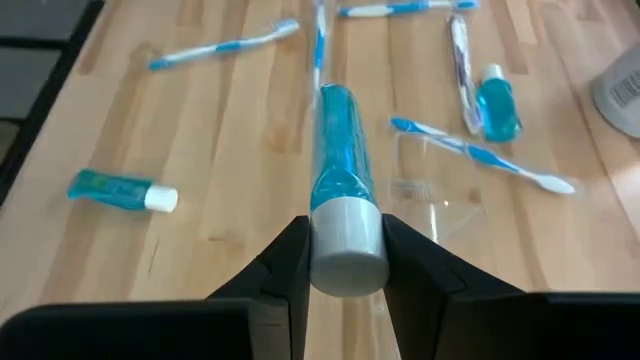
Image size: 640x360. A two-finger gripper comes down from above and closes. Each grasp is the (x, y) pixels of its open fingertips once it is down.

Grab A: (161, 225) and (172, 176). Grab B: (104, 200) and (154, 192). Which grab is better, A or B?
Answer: A

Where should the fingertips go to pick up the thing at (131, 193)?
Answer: [[117, 222], [139, 172]]

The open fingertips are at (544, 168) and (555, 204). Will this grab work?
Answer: Yes

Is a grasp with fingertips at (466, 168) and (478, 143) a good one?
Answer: No

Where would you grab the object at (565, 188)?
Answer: [[510, 184], [517, 161]]

